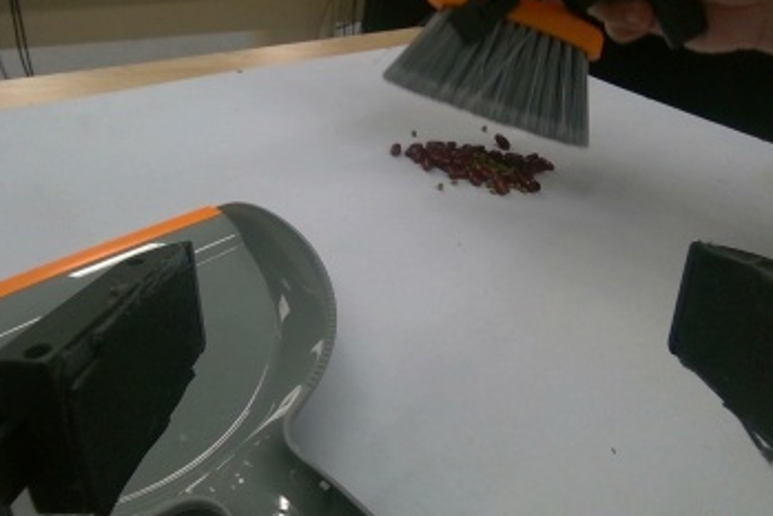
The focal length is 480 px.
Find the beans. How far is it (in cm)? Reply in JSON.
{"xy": [477, 162], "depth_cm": 36.6}
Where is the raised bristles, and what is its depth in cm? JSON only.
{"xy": [503, 74], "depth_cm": 30.8}
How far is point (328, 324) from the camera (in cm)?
18.3
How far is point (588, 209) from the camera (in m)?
0.341
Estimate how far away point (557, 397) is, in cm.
21.1
